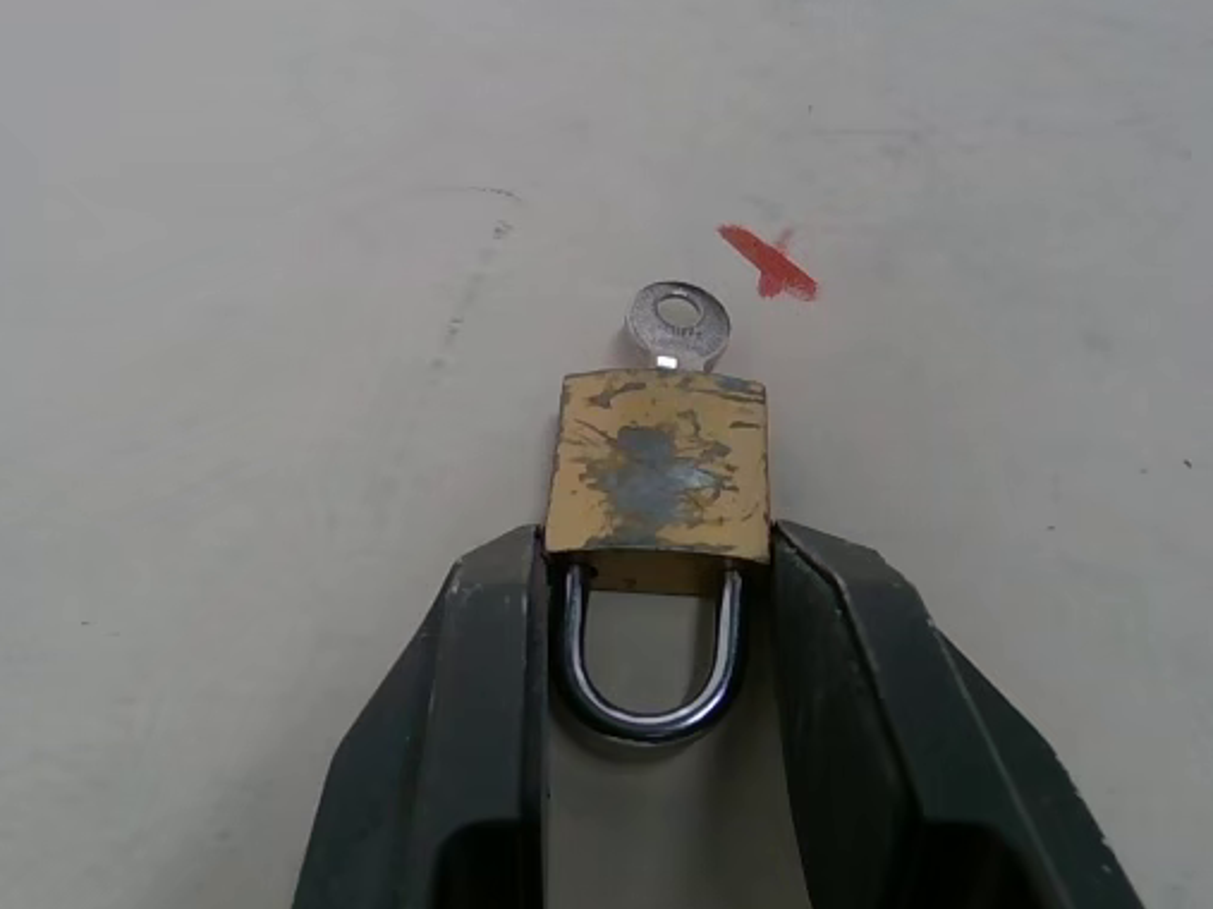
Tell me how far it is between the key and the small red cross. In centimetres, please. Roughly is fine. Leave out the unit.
2
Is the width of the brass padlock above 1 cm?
yes
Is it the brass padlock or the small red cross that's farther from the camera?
small red cross
